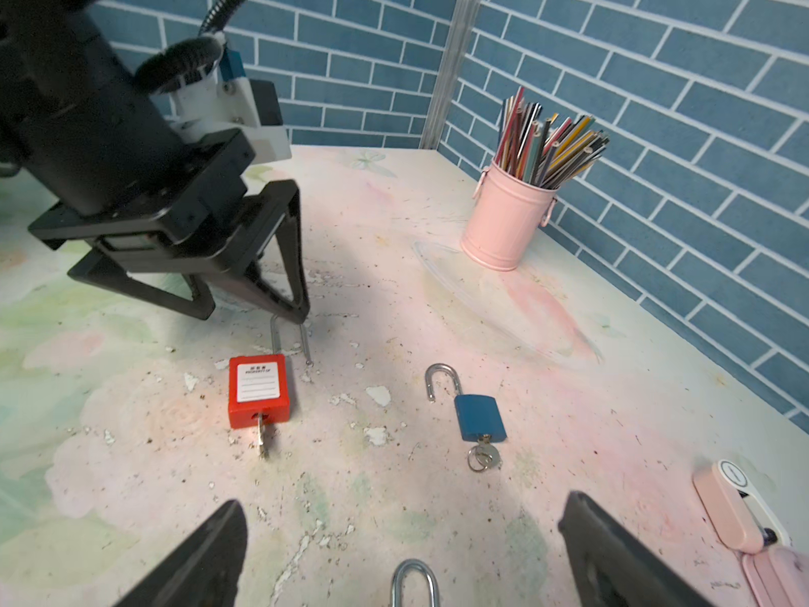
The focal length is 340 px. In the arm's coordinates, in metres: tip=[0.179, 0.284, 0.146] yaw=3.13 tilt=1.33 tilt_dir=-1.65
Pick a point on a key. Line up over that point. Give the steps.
Key: at (261, 437)
Where the gripper would land: below the image
Error right in the image ≈ -0.059 m
Error up in the image ≈ 0.084 m
Image right, in the arm's axes = (cos(yaw), sin(yaw)) = (cos(3.13), sin(3.13)) = (-1.000, 0.012)
Image up, in the arm's axes = (-sin(yaw), cos(yaw)) = (-0.012, -1.000)
Move = error right · image right + error up · image up = -0.059 · (-1.000, 0.012) + 0.084 · (-0.012, -1.000) = (0.058, -0.085) m
New position = tip + move = (0.179, 0.284) + (0.058, -0.085) = (0.237, 0.199) m
Distance to move = √(0.058² + (-0.085)²) = 0.103 m
Lined up before moving (within 0.02 m)? 0.103 ≥ 0.02, so no
